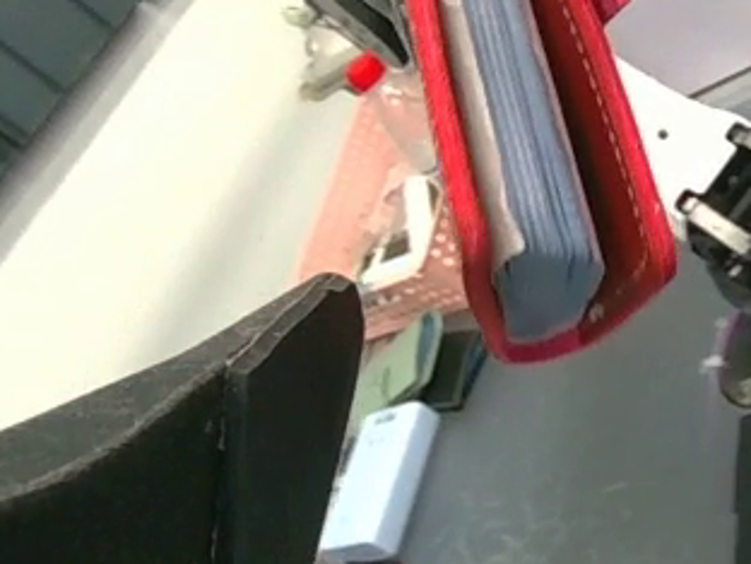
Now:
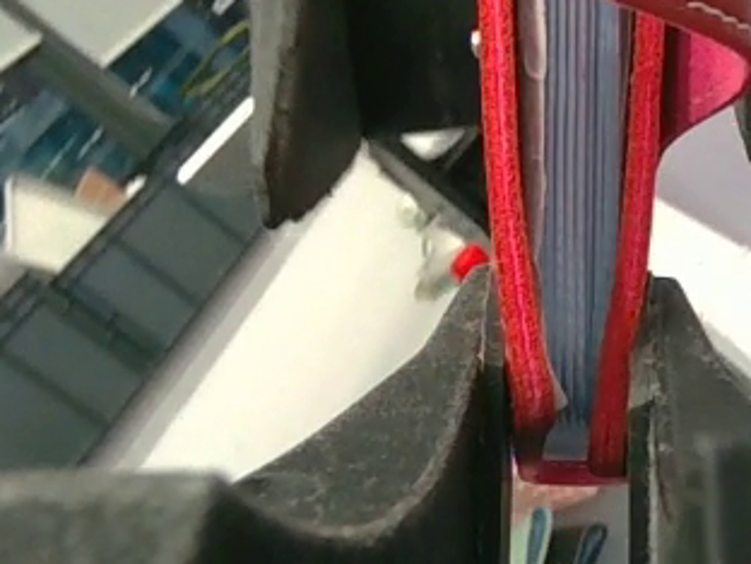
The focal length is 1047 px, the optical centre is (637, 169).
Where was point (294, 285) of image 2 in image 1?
[168, 74]
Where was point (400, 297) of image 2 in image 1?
[285, 94]
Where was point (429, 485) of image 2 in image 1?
on the gripper
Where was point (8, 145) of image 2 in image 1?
out of view
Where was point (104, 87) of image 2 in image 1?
out of view
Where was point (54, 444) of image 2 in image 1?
out of view
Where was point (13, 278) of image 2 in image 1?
out of view
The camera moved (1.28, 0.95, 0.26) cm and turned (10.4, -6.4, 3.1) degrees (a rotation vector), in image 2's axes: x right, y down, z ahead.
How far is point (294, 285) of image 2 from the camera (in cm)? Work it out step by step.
Same point in image 1: (168, 74)
Lens distortion: small
Corrected for the turn = (168, 74) rotated by (-10.4, 6.4, -3.1) degrees = (302, 286)
Shift in x = 302 - 294 = 8 px, too small to triangulate
Estimated depth ≈ 266.5 cm
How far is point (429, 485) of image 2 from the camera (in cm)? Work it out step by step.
Same point in image 1: it moves with the camera, so can't triangulate
Estimated depth ≈ 7.2 cm
